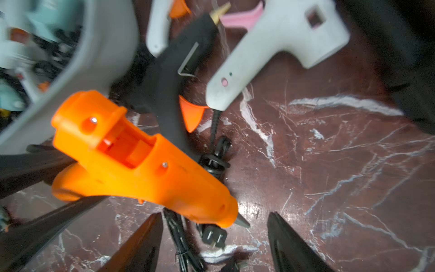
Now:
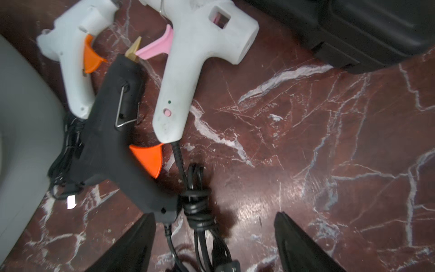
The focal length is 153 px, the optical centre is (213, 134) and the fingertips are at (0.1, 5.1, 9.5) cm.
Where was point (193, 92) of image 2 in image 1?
[254, 75]
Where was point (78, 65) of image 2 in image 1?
[167, 7]
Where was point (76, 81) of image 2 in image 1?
[160, 20]
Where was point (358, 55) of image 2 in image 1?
out of view
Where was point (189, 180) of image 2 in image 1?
[216, 148]
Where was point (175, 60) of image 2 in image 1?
[252, 39]
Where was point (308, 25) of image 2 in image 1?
[401, 61]
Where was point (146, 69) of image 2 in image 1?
[220, 35]
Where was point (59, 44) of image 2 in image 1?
out of view
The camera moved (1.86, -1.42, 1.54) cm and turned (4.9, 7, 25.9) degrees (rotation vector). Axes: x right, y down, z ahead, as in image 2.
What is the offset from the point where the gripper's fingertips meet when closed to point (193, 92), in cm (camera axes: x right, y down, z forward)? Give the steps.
In image 1: (254, 75)
Lens distortion: small, but non-square pixels can throw off triangulation
Estimated depth ≈ 16.5 cm
Right of the camera ≈ -2.2 cm
Down from the camera ≈ -4.2 cm
From the fingertips = (right, down, depth) − fingertips = (-2.2, -4.2, 16.5) − (0.1, 5.1, 9.5) = (-2.3, -9.3, 7.0) cm
Would the fingertips close on that exact spot? no
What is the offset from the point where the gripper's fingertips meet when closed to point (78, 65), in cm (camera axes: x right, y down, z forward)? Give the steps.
In image 1: (167, 7)
Lens distortion: small, but non-square pixels can throw off triangulation
Estimated depth ≈ 17.6 cm
Right of the camera ≈ -15.6 cm
Down from the camera ≈ -7.4 cm
From the fingertips = (right, down, depth) − fingertips = (-15.6, -7.4, 17.6) − (0.1, 5.1, 9.5) = (-15.7, -12.5, 8.1) cm
Would the fingertips close on that exact spot? no
